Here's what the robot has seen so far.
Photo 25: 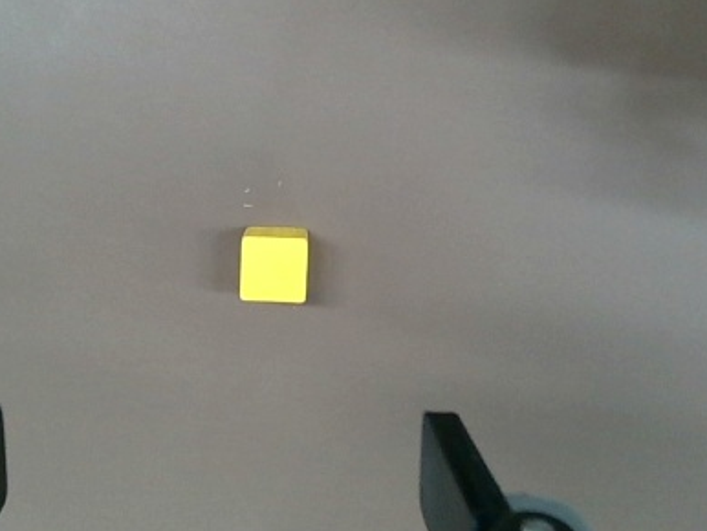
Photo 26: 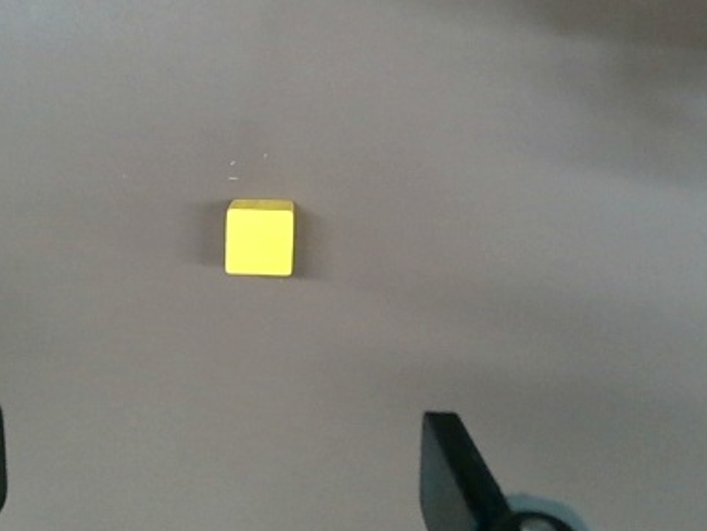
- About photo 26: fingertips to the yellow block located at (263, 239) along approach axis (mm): 361
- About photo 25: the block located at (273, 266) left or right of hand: right
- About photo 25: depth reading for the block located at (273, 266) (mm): 531
